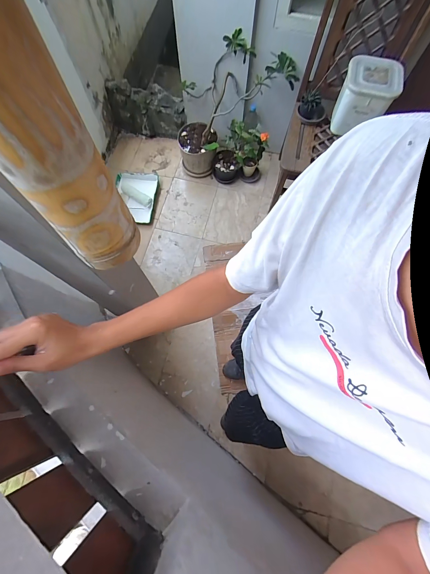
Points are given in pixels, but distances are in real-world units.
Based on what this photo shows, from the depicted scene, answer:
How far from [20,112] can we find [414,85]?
1490mm

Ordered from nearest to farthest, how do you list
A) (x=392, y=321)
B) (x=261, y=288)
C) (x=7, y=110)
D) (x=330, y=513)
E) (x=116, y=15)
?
(x=7, y=110), (x=392, y=321), (x=261, y=288), (x=330, y=513), (x=116, y=15)

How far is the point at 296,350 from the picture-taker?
367mm

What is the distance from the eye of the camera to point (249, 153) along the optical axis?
5.136ft

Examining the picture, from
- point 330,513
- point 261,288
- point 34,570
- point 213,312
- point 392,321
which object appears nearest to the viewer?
point 392,321

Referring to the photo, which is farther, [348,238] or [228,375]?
[228,375]

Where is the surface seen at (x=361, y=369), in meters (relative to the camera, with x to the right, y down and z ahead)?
(0.141, 0.080, 0.254)

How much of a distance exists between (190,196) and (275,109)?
0.705m

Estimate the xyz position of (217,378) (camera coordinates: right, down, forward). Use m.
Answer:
(0.015, 0.473, 1.368)

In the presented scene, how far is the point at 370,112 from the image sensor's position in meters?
1.085

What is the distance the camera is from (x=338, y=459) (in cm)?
35.3

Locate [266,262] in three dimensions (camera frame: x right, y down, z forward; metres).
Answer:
(0.064, -0.030, 0.324)

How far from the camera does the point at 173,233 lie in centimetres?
165.4

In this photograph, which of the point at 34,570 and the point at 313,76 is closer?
the point at 34,570

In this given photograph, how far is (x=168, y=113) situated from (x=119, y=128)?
1.295ft

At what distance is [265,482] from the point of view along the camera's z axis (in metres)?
1.226

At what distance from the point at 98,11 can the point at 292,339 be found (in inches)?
84.02

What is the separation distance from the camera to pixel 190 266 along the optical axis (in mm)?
1593

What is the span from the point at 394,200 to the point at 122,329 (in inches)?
13.94

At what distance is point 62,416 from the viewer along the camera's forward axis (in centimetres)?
59.9

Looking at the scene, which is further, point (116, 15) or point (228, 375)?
point (116, 15)

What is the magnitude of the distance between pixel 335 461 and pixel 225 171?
5.373 ft

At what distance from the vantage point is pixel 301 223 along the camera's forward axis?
0.264m
